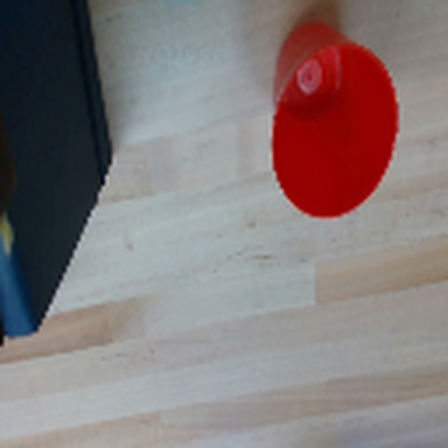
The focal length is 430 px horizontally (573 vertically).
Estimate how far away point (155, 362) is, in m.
0.415
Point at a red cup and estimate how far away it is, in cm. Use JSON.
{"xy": [337, 120], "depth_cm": 32.3}
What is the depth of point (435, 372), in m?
0.424
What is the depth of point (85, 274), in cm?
38.0
